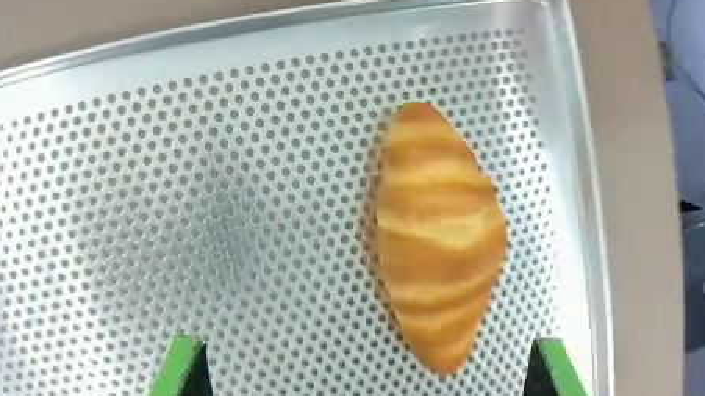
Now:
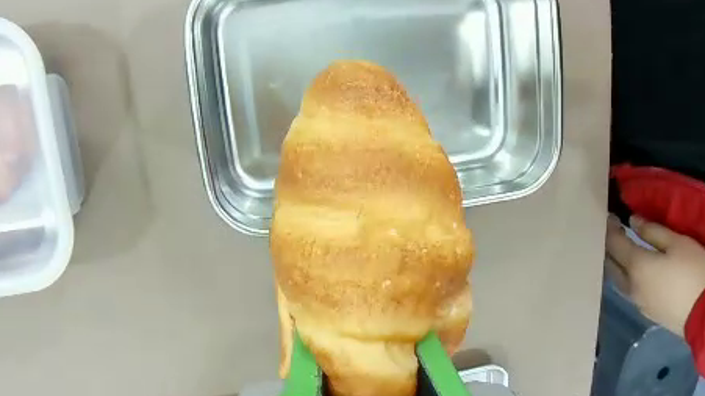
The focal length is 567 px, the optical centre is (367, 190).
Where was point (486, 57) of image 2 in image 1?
out of view
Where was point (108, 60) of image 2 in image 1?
out of view
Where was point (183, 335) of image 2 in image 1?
out of view
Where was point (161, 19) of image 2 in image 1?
out of view
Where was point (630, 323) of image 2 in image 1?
hidden
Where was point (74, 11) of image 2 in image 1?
out of view
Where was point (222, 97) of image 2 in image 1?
out of view
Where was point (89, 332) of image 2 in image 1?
out of view
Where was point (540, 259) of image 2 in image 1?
out of view
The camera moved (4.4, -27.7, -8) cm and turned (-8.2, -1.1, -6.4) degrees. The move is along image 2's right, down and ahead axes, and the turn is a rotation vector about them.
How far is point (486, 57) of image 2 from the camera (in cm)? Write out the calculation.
Match in image 1: out of view, so can't triangulate
Estimated depth: about 32.3 cm
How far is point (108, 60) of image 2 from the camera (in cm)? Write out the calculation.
Match in image 1: out of view, so can't triangulate
Estimated depth: about 28.1 cm
